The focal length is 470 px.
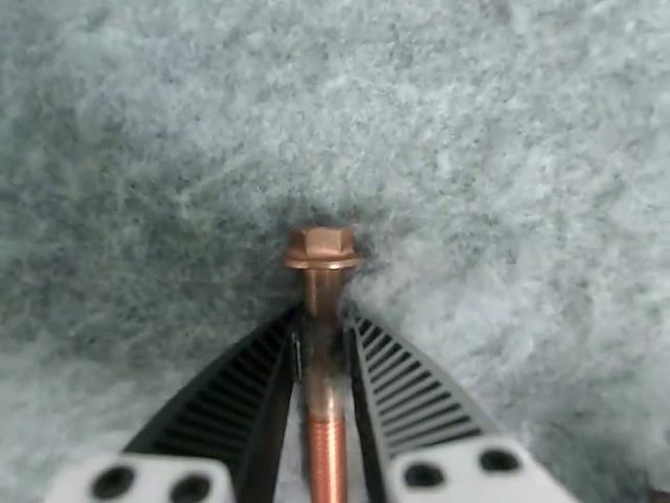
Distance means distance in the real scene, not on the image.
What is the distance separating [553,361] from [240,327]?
0.268ft

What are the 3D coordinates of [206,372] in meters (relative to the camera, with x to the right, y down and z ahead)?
(-0.027, 0.025, 0.098)

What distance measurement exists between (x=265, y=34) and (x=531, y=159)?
7.4cm

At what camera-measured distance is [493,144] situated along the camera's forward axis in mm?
120

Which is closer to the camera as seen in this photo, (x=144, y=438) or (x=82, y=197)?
(x=144, y=438)

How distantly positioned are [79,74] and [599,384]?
153 mm

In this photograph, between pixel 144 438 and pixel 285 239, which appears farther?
pixel 285 239

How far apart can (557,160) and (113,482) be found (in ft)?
0.390

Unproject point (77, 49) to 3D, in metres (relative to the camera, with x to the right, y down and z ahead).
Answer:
(-0.062, -0.049, 0.114)

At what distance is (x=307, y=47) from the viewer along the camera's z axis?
117 mm

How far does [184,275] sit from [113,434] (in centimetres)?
4.4

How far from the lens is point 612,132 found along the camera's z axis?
12.2 cm

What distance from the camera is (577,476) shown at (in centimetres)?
12.6

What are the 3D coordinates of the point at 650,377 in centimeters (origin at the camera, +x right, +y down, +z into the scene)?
(8.4, 3.3, 12.5)

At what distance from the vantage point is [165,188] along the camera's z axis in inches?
4.58

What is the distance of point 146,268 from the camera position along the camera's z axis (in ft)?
0.384

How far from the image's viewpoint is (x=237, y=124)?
0.383 feet

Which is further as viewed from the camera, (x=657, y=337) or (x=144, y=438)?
(x=657, y=337)

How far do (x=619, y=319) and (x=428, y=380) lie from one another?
6.4 cm

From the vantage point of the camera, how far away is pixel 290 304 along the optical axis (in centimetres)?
12.0

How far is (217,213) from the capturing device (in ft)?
0.385
